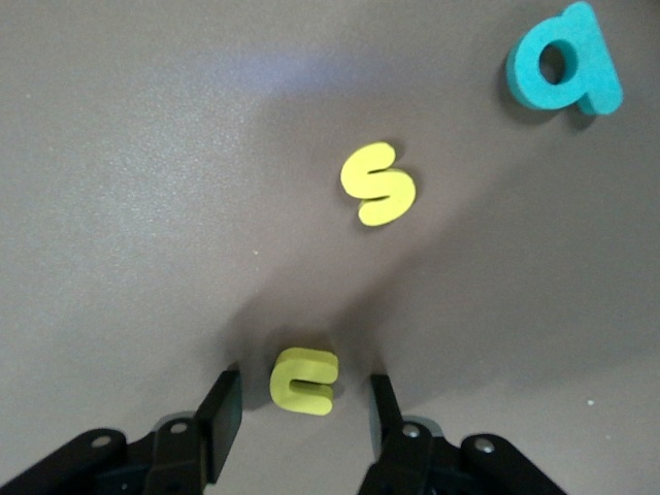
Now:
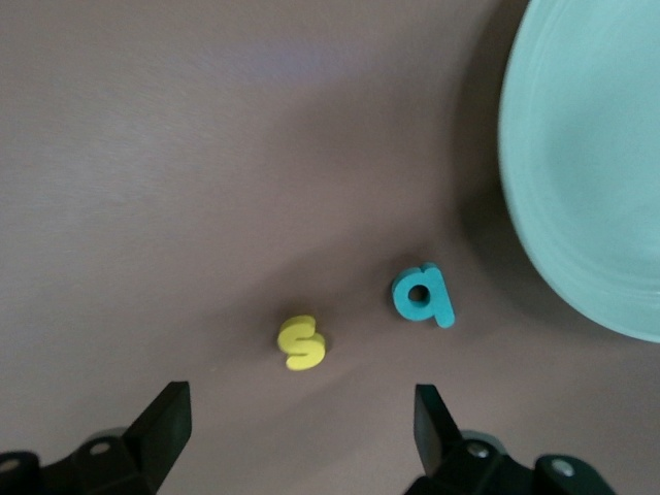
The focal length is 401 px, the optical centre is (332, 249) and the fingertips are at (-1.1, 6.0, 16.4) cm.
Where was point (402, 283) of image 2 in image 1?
[526, 44]
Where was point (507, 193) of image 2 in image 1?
out of view
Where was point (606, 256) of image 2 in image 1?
out of view
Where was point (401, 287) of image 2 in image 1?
[525, 50]
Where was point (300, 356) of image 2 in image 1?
[378, 201]
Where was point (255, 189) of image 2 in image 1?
out of view
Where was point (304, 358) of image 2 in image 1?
[386, 203]
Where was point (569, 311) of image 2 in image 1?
out of view
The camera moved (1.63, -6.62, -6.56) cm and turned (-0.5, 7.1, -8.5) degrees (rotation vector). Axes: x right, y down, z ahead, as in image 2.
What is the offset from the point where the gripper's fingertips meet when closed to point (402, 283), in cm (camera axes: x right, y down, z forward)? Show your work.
Same point in image 1: (526, 44)
Lens distortion: small
Without the rotation = (526, 44) rotated by (0.5, -7.1, 8.5) degrees = (495, 77)
Parallax in y = 77 − 283 = -206 px
Pixels from centre = 77 − 249 = -172 px
Depth = (focal length × move down − pixels from centre × move ahead) ÷ parallax = (401 × (-6.62) − (-172) × (-6.56)) ÷ (-206) = (-2654.62 − 1128.32) ÷ (-206) = -3782.94 ÷ (-206) = 18.4 cm
Right of the camera = (x − centre x) × depth ÷ focal length = (402 − 332) × 18.4 ÷ 401 = 3.2 cm
Down from the camera = (y − centre y) × depth ÷ focal length = (283 − 249) × 18.4 ÷ 401 = 1.6 cm
From the fingertips = (right, down, depth) − fingertips = (3.2, 1.6, 18.4) − (-1.1, 6.0, 16.4) = (4.3, -4.4, 2.0) cm
Would the fingertips close on that exact spot? no
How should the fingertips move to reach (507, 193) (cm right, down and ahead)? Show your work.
Same point in image 1: out of view, so can't triangulate
Estimated depth ≈ 15.0 cm
Right of the camera = (x − centre x) × depth ÷ focal length = (507 − 332) × 15.0 ÷ 401 = 6.5 cm
Down from the camera = (y − centre y) × depth ÷ focal length = (193 − 249) × 15.0 ÷ 401 = -2.1 cm
From the fingertips = (right, down, depth) − fingertips = (6.5, -2.1, 15.0) − (-1.1, 6.0, 16.4) = (7.6, -8.1, -1.4) cm
Would the fingertips close on that exact spot? no
